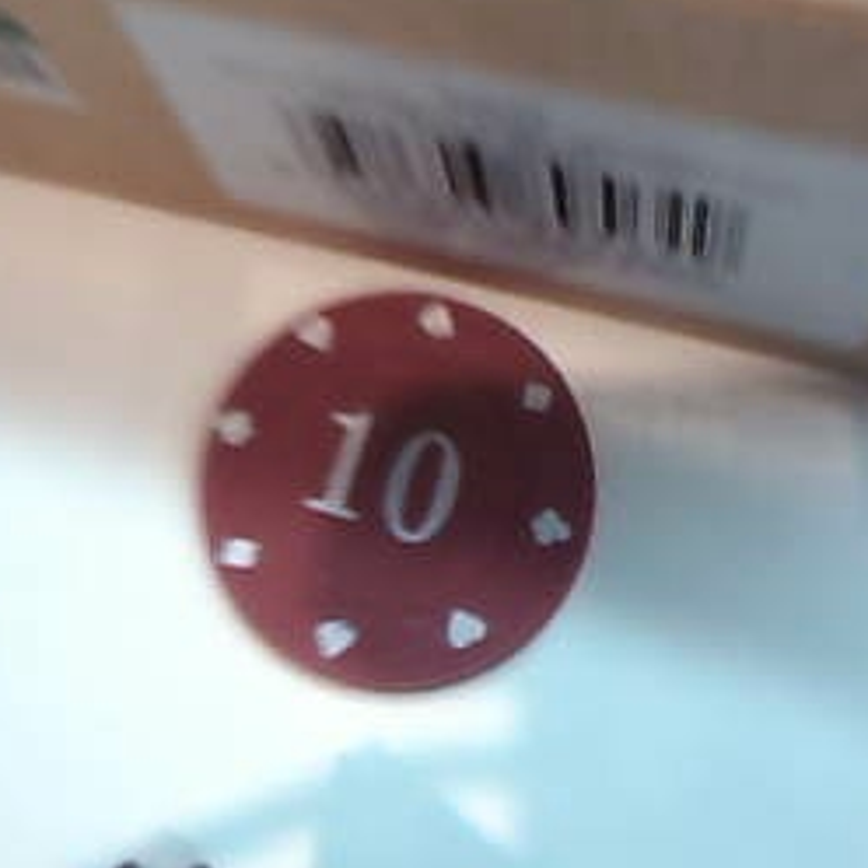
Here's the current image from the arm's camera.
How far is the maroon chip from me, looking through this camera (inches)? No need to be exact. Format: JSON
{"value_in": 6}
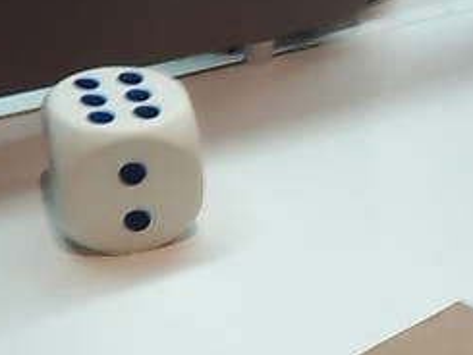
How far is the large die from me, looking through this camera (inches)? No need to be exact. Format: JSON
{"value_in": 18}
